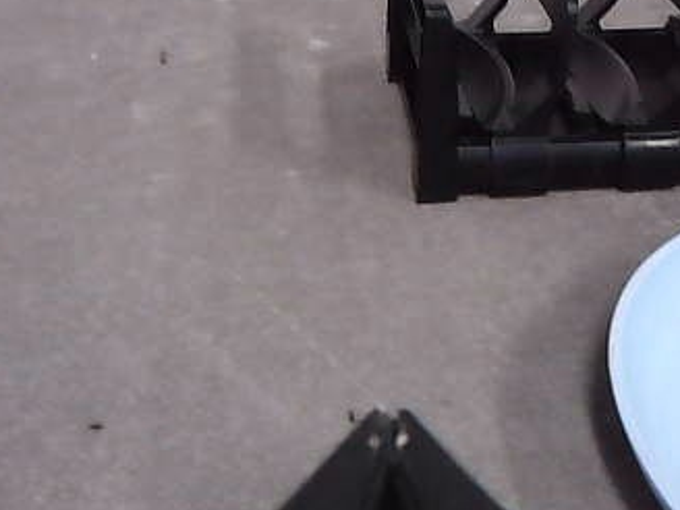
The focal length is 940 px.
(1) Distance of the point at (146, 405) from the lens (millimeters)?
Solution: Close to 275 mm.
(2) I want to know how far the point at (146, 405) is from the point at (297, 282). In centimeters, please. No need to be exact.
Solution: I'd say 7 cm.
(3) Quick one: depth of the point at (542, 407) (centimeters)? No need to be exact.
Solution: About 27 cm from the camera.
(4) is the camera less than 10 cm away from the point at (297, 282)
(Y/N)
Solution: N
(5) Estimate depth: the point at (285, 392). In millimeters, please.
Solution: Estimated at 278 mm.
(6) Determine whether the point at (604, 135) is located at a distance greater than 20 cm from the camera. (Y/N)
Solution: Y
